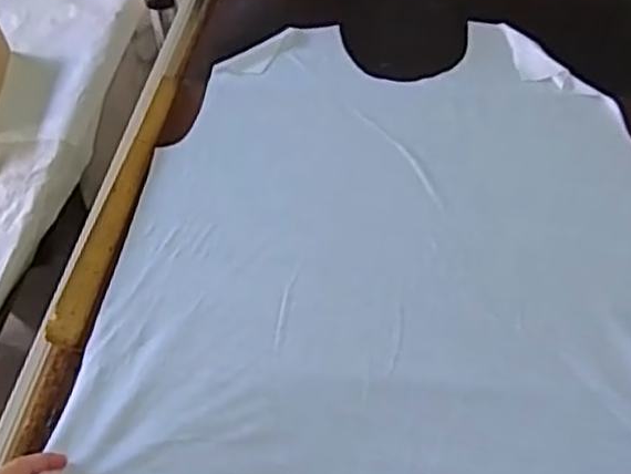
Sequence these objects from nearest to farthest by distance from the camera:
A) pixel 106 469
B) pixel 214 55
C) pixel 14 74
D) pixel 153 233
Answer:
pixel 106 469
pixel 153 233
pixel 214 55
pixel 14 74

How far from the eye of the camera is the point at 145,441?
591 millimetres

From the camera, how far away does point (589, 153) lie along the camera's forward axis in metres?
0.810

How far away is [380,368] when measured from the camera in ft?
2.114

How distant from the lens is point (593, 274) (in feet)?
2.284

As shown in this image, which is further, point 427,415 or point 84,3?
point 84,3

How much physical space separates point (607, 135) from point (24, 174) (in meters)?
0.871

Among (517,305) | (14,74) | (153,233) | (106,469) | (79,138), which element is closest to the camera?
(106,469)

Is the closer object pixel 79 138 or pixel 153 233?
pixel 153 233

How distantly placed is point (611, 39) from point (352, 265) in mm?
544

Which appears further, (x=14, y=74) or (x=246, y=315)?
(x=14, y=74)

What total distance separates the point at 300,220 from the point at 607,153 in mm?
332

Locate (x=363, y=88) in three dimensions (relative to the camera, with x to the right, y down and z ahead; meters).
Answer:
(0.058, -0.179, 0.932)

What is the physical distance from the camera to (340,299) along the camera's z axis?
699mm

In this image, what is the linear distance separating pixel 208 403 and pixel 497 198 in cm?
37.0

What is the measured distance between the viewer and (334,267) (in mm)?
730

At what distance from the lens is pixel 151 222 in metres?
0.789

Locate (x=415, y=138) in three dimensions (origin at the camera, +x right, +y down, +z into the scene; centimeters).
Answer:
(11.3, -10.8, 86.1)

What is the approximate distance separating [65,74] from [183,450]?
100.0 centimetres

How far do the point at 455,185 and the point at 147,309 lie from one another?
34.7cm

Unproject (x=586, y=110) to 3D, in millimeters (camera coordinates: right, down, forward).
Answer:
(308, -142, 874)

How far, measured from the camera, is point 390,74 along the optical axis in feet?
3.138

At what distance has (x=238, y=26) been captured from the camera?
1044 mm
